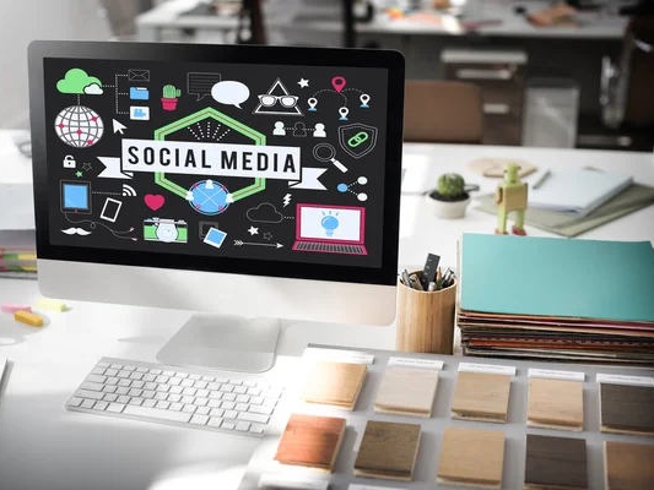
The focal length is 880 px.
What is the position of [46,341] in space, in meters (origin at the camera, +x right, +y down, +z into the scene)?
(-0.48, 0.16, 1.49)

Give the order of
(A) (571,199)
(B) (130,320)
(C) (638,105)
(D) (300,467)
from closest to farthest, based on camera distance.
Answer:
(D) (300,467)
(B) (130,320)
(A) (571,199)
(C) (638,105)

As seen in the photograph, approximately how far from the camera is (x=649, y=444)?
1122mm

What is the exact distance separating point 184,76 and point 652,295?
805 millimetres

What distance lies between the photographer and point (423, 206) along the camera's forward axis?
2092mm

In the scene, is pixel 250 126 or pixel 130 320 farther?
pixel 130 320

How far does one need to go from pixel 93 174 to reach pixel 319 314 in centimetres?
42

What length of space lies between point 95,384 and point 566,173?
1.37 meters

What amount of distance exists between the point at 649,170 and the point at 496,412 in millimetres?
1378

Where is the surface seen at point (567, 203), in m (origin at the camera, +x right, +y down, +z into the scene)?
(0.55, -0.09, 2.02)

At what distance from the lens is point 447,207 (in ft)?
6.55

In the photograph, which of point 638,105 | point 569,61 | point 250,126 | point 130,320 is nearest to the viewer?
point 250,126

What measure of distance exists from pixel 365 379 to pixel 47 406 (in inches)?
18.7

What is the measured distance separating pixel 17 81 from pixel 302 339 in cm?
259

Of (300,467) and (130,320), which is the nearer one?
(300,467)

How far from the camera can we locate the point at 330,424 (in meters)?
1.16

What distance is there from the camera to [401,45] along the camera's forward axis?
17.7 ft

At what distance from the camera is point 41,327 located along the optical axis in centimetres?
154

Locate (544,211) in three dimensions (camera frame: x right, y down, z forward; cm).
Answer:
(50, -8, 202)

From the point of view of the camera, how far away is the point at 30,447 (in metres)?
1.20

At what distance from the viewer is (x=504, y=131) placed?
15.4 feet

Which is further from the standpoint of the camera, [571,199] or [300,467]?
[571,199]

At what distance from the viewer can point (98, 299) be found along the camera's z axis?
1.42 meters
